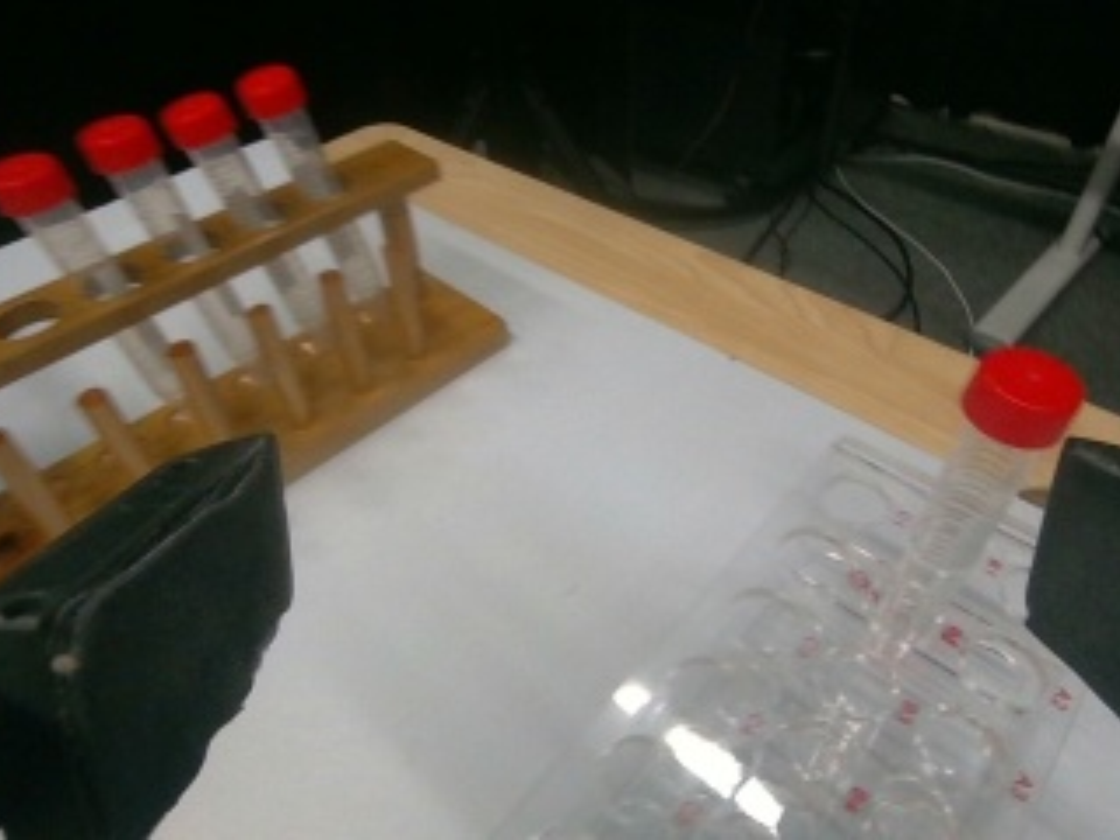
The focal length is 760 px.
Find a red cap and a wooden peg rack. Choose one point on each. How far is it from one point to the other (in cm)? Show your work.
Red cap: at (1027, 393), depth ≈ 15.2 cm
Wooden peg rack: at (330, 379), depth ≈ 33.3 cm
Offset across the image ≈ 19.9 cm
Depth offset = 33.3 − 15.2 = 18.1 cm
Total distance = √(offset across the image² + depth offset²) = √(19.9² + 18.1²) = 26.9 cm
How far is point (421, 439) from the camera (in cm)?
32.8
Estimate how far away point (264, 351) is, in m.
0.285
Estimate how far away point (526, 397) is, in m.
0.345
